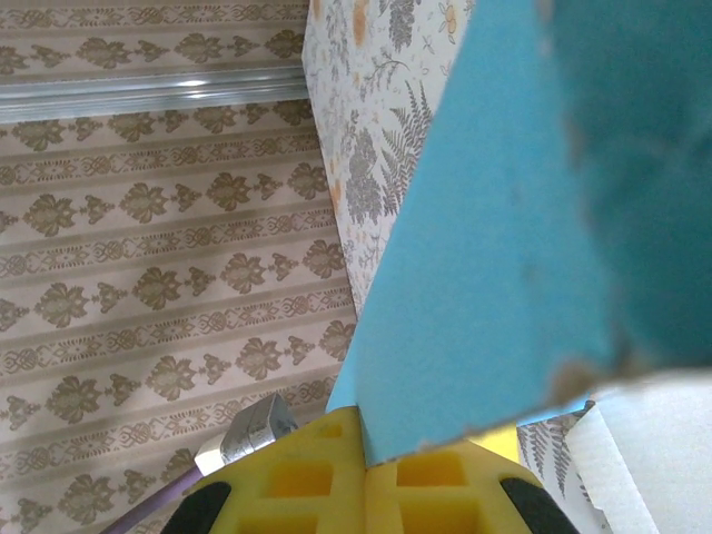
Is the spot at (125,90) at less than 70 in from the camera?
yes
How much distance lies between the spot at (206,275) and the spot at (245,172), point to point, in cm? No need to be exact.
about 19 cm
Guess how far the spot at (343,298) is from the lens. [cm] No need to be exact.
about 75 cm
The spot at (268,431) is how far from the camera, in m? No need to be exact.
about 0.18 m
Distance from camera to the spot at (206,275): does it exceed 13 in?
yes
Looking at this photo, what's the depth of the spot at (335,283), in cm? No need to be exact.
about 75 cm
